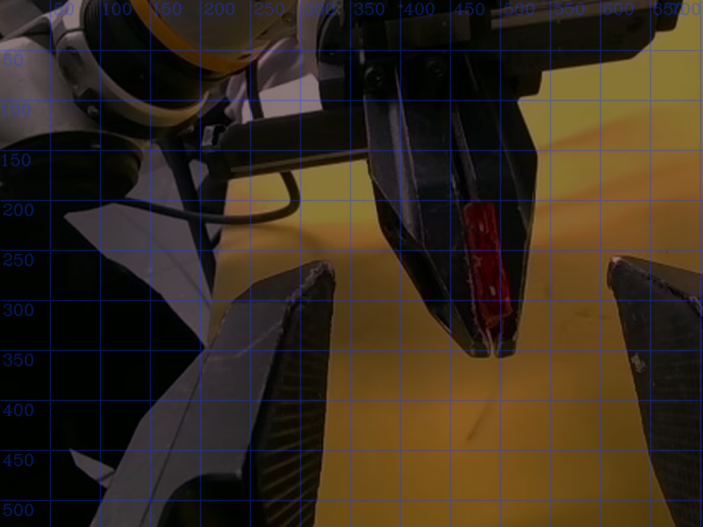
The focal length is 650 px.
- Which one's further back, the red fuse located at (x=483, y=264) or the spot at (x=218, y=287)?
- the spot at (x=218, y=287)
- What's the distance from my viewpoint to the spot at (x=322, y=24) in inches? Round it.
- 6 in
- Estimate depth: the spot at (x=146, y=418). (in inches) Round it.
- 3 in
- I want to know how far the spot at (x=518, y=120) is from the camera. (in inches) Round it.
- 5 in
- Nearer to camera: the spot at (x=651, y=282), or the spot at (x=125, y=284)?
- the spot at (x=651, y=282)
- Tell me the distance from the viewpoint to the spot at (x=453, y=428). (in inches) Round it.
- 9 in
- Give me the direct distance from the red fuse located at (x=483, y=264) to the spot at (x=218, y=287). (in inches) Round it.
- 10 in
